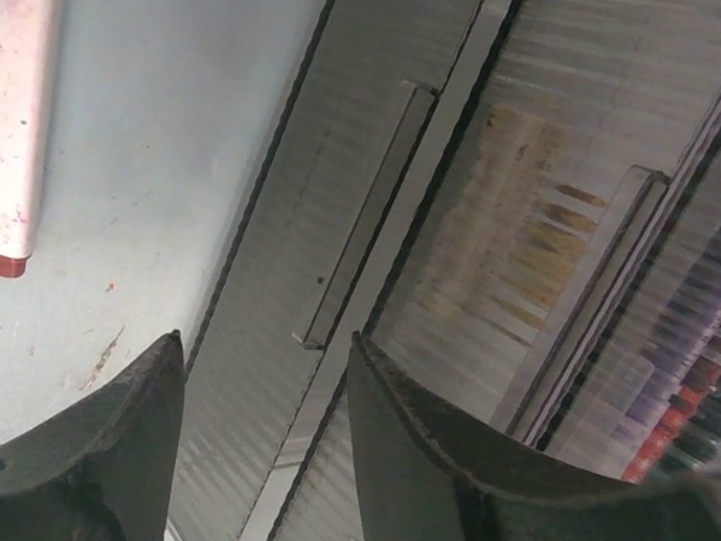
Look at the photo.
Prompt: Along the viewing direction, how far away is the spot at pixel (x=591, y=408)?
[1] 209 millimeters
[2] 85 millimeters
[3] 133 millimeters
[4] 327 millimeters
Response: 3

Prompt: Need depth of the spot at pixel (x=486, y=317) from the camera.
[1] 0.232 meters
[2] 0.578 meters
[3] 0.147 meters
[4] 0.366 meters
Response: 3

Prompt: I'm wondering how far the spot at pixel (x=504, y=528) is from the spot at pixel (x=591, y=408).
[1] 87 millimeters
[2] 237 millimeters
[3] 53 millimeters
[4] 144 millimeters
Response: 1

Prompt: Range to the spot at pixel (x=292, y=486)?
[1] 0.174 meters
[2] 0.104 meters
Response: 1

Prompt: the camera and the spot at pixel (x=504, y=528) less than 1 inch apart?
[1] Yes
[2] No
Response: 2

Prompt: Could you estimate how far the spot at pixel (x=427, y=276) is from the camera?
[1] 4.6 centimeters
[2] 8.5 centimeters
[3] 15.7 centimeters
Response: 3

